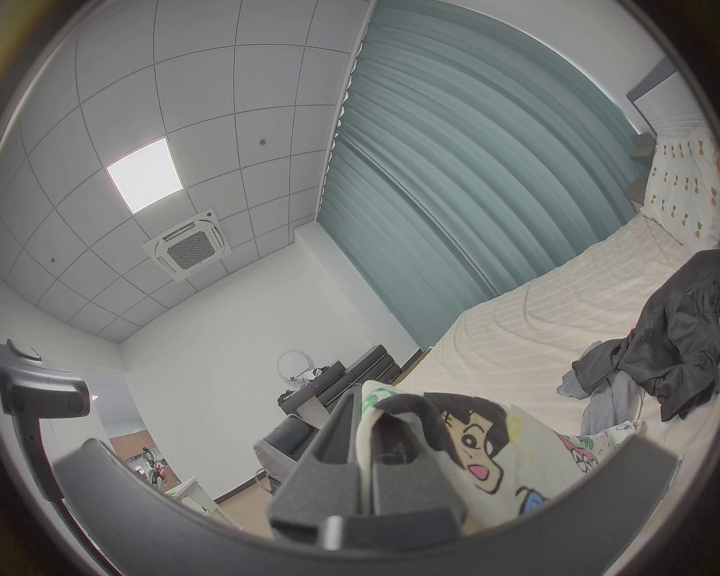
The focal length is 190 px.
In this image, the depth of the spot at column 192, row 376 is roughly 2.2 m.
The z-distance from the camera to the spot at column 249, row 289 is 3.0 m.
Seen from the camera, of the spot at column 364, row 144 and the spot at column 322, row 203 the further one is the spot at column 322, row 203.
